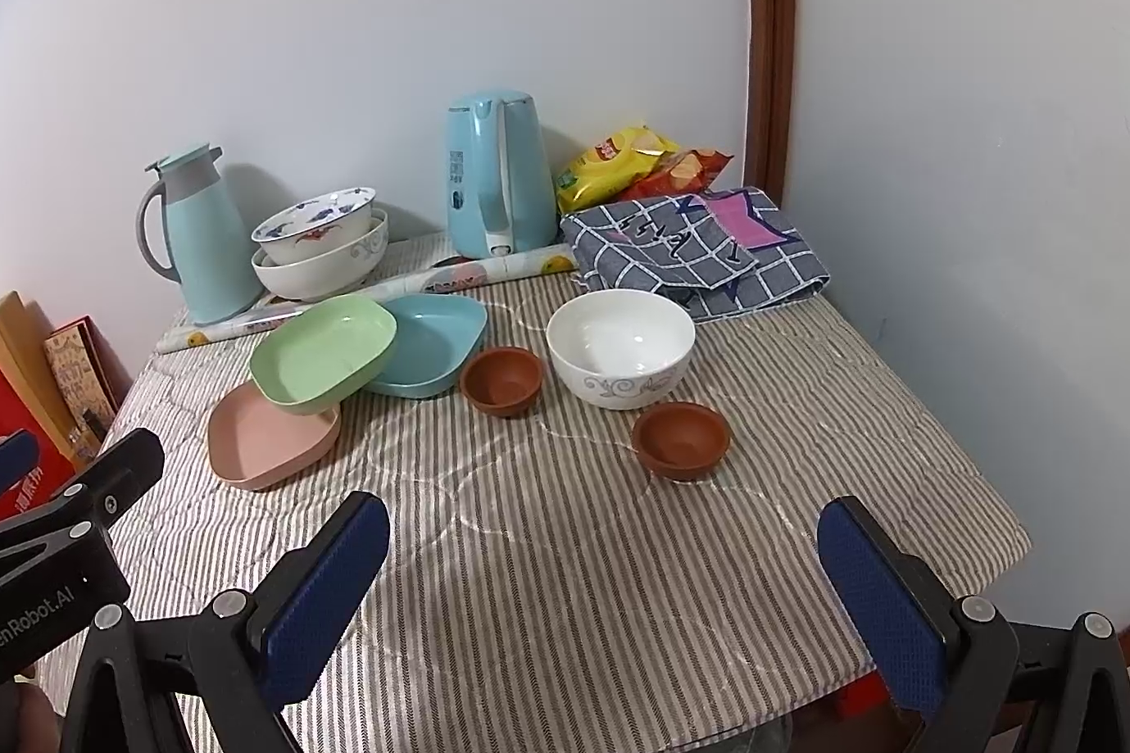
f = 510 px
Query: Turned upside down by a half turn, would the image show the green plate near x=318, y=358 in its right half?
Result: yes
Query: Should a claim that the small brown dish near x=678, y=439 takes up less space than the white bowl near x=619, y=347 be corrected?
Result: no
